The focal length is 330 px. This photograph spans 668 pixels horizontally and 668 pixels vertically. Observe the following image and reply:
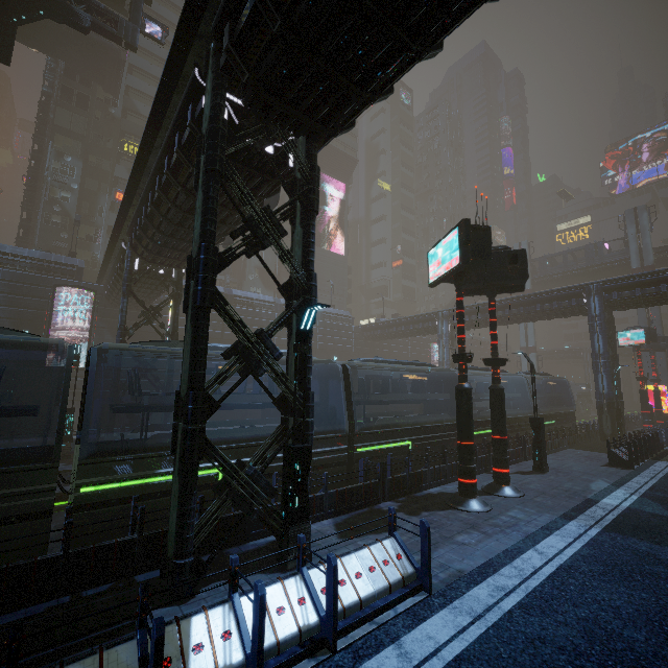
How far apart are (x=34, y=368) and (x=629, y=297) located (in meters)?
44.8

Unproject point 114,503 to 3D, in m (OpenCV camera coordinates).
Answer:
(-5.15, 3.97, 7.82)

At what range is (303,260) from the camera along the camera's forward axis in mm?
8688

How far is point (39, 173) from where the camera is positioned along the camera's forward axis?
36.7 m

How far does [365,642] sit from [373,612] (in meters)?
0.50

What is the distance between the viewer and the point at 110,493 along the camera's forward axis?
25.5 feet

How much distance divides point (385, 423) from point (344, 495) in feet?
14.2

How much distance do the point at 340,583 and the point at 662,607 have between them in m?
5.85

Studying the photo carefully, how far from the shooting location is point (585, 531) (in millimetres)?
9180

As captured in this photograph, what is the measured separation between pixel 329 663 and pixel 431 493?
8.50 metres

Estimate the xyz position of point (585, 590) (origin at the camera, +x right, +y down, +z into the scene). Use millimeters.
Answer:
(4897, 4999, 6516)

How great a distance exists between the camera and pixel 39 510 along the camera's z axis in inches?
276

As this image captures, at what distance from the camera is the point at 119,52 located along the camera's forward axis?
35438 mm

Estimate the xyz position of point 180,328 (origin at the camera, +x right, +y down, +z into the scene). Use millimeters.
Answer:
(-14714, -549, 31922)

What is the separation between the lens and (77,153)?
1485 inches

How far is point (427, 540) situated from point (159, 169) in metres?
13.9

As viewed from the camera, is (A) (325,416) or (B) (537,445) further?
(B) (537,445)

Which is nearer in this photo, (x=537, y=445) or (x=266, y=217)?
(x=266, y=217)

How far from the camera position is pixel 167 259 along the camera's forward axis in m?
17.3

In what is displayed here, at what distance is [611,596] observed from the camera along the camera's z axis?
6.33m

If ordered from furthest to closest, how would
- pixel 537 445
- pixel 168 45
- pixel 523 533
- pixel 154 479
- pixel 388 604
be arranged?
pixel 168 45, pixel 537 445, pixel 523 533, pixel 154 479, pixel 388 604

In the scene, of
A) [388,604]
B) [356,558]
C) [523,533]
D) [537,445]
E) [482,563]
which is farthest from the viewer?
[537,445]

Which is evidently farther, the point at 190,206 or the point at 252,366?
the point at 190,206
